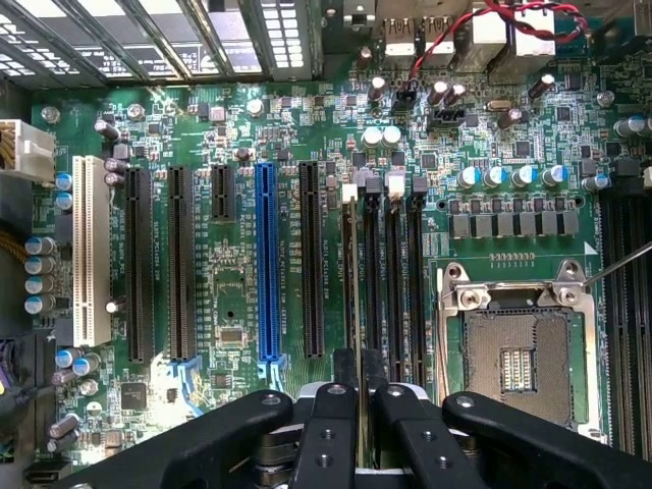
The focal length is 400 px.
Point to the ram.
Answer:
(354, 286)

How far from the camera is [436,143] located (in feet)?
0.63

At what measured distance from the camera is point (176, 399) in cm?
18.9

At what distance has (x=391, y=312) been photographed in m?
0.19

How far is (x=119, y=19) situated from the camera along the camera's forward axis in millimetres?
195

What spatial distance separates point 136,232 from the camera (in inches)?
7.25

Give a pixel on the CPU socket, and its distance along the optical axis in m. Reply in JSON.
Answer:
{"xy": [520, 351], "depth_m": 0.187}

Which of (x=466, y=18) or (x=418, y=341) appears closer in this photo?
(x=466, y=18)

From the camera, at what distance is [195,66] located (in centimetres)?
19.6

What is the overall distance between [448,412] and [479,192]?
121 millimetres

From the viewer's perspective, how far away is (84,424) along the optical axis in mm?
188

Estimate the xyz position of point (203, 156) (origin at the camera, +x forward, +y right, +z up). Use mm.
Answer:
(192, -58, 45)

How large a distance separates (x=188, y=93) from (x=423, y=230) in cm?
13.1

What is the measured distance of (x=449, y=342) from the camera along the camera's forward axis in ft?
0.62

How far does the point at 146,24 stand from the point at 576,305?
0.715 feet

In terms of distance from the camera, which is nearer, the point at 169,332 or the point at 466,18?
the point at 466,18

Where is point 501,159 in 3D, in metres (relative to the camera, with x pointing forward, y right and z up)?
(0.192, 0.085, 0.043)

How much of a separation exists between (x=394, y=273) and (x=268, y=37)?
0.373ft
